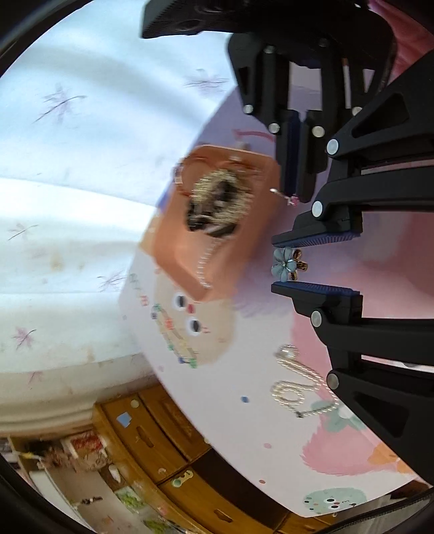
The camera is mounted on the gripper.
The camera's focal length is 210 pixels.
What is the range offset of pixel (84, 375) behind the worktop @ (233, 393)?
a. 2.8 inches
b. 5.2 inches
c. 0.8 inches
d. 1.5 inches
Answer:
b. 5.2 inches
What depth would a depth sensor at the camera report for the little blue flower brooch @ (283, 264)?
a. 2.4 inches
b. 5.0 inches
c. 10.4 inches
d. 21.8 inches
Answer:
b. 5.0 inches
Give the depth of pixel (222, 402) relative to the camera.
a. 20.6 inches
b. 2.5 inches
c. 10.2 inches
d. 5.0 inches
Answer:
c. 10.2 inches
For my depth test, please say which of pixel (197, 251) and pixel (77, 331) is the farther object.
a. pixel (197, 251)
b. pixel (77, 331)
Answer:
b. pixel (77, 331)
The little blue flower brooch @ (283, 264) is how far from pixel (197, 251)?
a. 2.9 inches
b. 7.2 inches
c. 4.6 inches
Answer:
b. 7.2 inches
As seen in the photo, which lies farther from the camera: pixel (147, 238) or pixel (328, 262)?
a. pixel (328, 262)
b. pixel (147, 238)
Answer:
b. pixel (147, 238)
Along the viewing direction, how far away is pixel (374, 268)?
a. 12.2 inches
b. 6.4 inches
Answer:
b. 6.4 inches
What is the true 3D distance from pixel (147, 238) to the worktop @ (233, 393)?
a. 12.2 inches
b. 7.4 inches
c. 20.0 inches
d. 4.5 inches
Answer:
a. 12.2 inches
